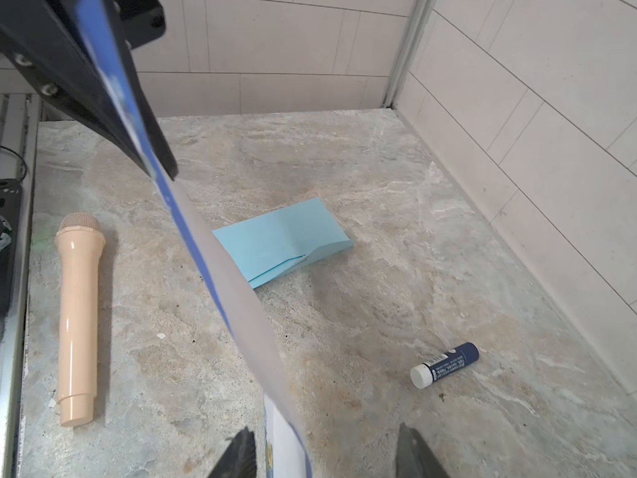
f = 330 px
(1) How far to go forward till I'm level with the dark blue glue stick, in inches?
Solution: 10.4 inches
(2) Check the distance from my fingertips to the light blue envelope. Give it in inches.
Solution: 17.1 inches
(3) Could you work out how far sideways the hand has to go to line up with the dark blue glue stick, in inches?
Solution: 6.9 inches right
